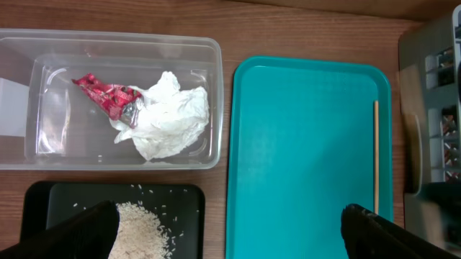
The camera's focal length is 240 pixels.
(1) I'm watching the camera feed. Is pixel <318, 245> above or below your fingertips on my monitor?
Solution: In the photo, pixel <318, 245> is below the fingertips.
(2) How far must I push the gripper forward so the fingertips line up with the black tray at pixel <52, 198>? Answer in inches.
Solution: Around 8.8 inches forward.
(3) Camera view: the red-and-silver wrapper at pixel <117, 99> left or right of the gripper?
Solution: Left, as far as I can tell.
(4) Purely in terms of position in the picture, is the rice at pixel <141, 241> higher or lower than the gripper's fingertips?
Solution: In the picture, the rice at pixel <141, 241> appears lower than the gripper's fingertips.
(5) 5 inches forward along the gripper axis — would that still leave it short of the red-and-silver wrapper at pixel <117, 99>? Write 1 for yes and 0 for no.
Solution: 1
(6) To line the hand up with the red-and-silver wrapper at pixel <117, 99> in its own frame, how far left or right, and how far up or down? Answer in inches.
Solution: The gripper should go 6.9 inches to the left and 1.7 inches down.
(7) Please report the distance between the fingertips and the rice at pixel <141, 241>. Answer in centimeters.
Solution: That's about 36.1 centimeters.
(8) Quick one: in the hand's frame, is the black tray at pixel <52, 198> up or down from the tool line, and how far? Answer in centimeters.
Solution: In the tool frame, the vertical correction needed to align with the black tray at pixel <52, 198> is 19.9 centimeters down.
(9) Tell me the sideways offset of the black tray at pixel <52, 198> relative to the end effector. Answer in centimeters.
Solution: Best guess: 29.8 centimeters to the left.
